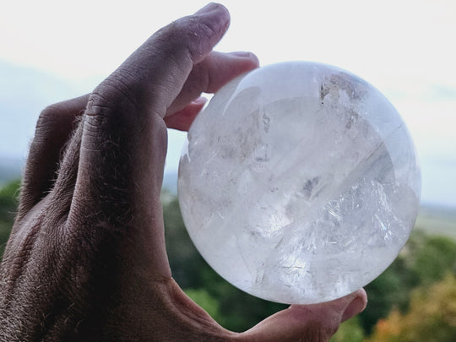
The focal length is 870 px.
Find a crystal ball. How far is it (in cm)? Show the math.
Pixel: (299, 183)
Edge pixels: (213, 97), (385, 268)
Span in pixels = sqrt((385 - 213)**2 + (268 - 97)**2) = 243 px
True span ~ 8.5 cm
Distance = focal length * true span / span in pixels = 870 * 8.5 / 243 = 30.4 cm
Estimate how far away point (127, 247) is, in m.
0.292
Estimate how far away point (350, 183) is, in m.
0.300
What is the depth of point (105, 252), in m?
0.291
